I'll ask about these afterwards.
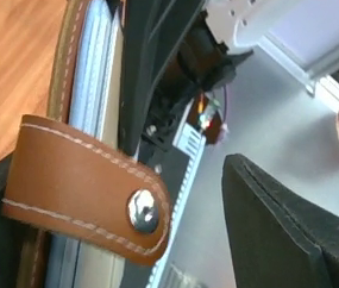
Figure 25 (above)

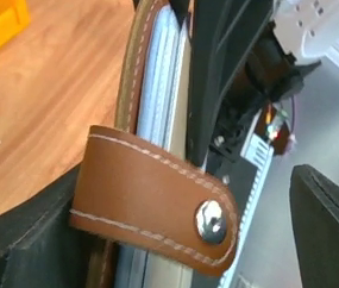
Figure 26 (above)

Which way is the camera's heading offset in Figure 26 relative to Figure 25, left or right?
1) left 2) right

1) left

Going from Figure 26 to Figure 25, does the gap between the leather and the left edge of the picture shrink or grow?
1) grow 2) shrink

2) shrink

